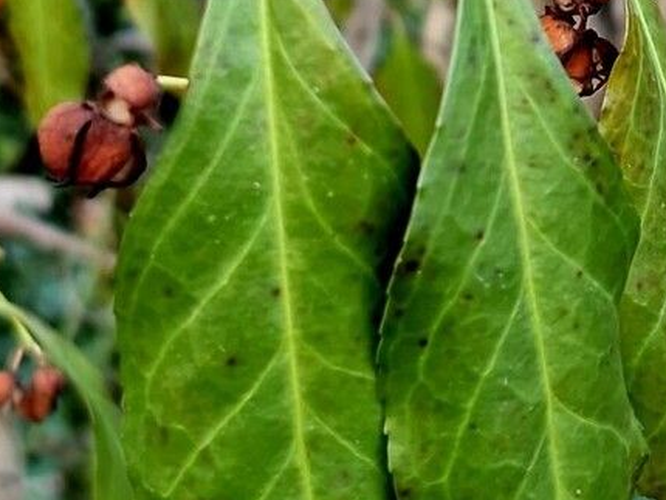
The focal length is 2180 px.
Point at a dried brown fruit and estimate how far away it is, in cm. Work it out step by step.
Pixel: (89, 147)
Endpoints: (39, 126), (143, 171)
Size in the image = √((143 − 39)² + (171 − 126)²) = 113 px
Actual size ≈ 1.0 cm
Depth = focal length × actual size ÷ size in the image = 2180 × 1.0 ÷ 113 = 19.3 cm
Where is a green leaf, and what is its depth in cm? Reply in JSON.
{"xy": [510, 308], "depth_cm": 18.1}
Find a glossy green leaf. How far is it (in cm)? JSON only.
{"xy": [265, 307], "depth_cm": 18.0}
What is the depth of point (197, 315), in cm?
18.1
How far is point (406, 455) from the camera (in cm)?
17.9
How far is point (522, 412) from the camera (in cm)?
18.0
